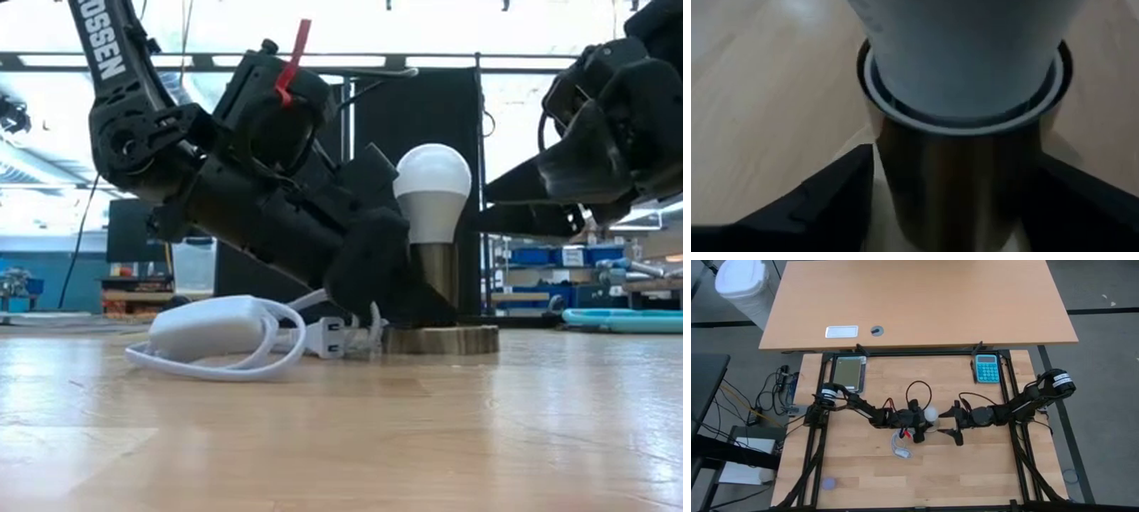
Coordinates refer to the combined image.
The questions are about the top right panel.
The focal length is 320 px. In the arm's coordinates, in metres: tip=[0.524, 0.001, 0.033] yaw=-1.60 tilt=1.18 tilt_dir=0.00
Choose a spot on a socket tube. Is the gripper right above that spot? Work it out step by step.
Socket tube: at (952, 190)
Spot straight below the gripper: (944, 199)
Error right in the picture ≈ 0.001 m
Error up in the picture ≈ -0.025 m (as if seen from straight overhead; perspective puts the point's pixel above the landing spot)
Picture right, in the arm's axes = (cos(yaw), sin(yaw)) = (cos(-1.60), sin(-1.60)) = (-0.029, -1.000)
Picture up, in the arm's axes = (-sin(yaw), cos(yaw)) = (1.000, -0.029)
Move = error right · picture right + error up · picture up = 0.001 · (-0.029, -1.000) + (-0.025) · (1.000, -0.029) = (-0.025, 0.000) m
Target = tip + move = (0.524, 0.001) + (-0.025, 0.000) = (0.499, 0.001) m
Length of the move = √((-0.025)² + 0.000²) = 0.025 m
Lined up (within 0.02 m)? 0.025 ≥ 0.02, so no
